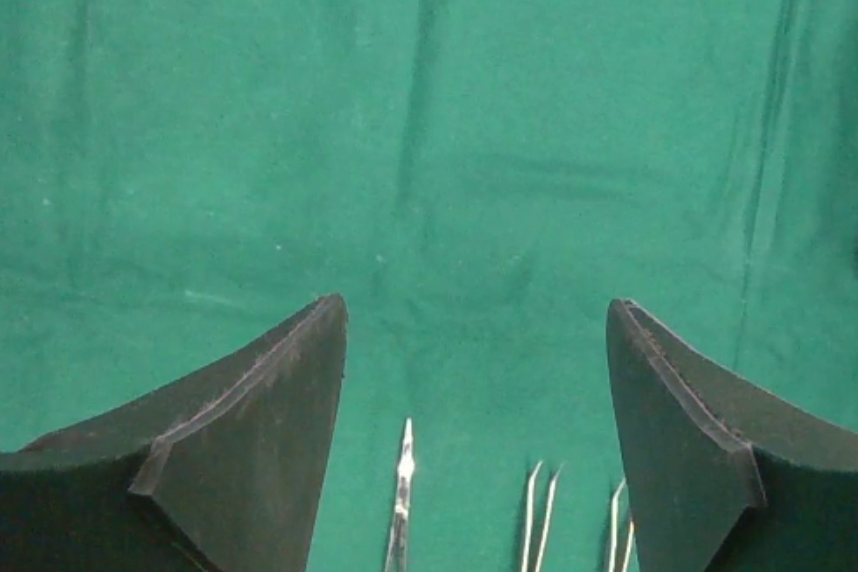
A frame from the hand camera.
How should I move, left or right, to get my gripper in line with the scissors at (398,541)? Left.
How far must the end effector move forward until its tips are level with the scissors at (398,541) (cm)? 1.0 cm.
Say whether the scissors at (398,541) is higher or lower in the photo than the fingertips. Lower.
